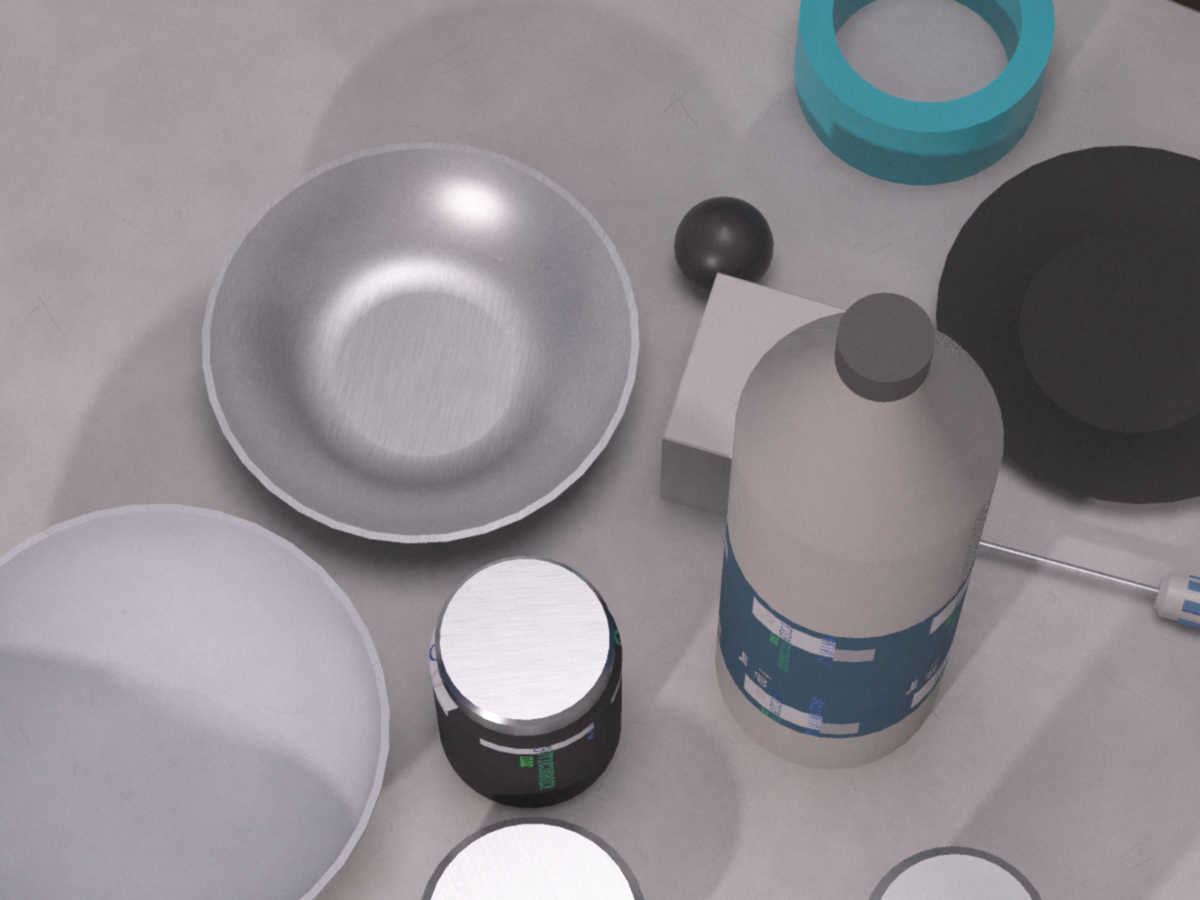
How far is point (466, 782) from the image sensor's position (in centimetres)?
136.7

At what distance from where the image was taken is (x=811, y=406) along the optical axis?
1.14m

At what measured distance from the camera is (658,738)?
1383mm

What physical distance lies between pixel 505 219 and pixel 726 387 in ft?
0.44

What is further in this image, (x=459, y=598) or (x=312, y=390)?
(x=312, y=390)

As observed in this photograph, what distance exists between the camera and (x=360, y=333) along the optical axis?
144.2 cm

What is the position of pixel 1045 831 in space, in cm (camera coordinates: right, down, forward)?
(16.9, 14.5, 136.9)

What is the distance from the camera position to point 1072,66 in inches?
58.66

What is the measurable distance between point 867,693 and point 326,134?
353mm

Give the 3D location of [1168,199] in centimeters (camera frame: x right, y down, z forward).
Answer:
(22.9, -10.1, 145.5)

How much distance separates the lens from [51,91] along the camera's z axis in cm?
148.7

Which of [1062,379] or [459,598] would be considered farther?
[1062,379]

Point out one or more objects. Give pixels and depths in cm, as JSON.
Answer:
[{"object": "ball", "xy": [723, 242], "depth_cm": 141.8}, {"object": "bottle", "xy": [852, 531], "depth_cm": 115.5}]

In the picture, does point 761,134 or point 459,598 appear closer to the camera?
point 459,598

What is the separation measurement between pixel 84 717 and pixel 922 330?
42.7cm

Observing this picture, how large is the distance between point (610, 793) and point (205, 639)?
16.7 cm

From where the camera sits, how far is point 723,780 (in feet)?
4.52

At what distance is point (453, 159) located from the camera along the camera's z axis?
56.51 inches
